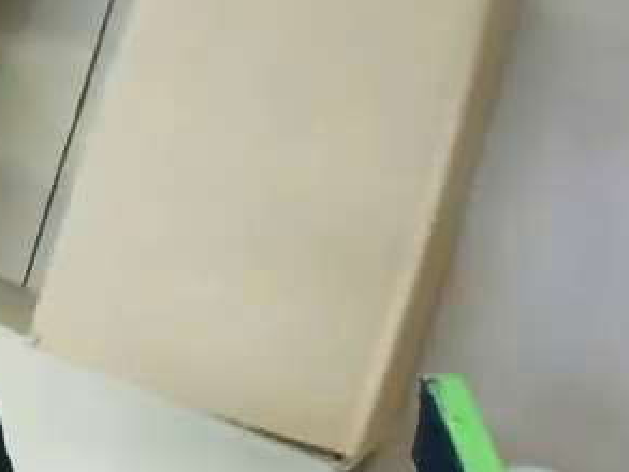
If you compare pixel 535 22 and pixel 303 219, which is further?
pixel 535 22

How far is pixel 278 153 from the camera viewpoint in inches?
10.62

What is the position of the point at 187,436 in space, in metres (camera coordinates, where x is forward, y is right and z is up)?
(0.293, -0.047, -0.078)

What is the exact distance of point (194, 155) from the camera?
26.9cm

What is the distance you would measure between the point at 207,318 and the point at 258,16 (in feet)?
0.356

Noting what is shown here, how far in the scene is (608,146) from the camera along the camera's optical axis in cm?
35.6

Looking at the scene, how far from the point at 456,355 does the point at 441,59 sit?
155 millimetres

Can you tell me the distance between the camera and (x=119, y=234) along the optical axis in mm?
268

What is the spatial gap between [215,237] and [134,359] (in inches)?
2.06

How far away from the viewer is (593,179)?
14.06 inches

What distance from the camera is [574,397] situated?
35.1 centimetres

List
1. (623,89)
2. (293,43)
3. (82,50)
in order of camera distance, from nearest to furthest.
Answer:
1. (293,43)
2. (623,89)
3. (82,50)

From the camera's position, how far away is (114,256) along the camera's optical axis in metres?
0.268

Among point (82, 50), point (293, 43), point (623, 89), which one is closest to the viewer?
point (293, 43)

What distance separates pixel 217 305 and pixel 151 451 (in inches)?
2.94

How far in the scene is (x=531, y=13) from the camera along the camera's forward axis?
1.216 ft

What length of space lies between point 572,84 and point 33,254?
12.12 inches

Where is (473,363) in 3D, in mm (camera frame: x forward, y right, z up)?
(366, 77, -61)

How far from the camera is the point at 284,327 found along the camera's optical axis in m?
0.270

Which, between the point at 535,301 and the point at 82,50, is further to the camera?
the point at 82,50

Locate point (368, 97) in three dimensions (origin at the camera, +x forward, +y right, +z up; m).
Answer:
(0.270, 0.019, 0.048)

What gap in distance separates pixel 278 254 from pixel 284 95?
5.5 cm

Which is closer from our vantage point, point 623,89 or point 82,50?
point 623,89
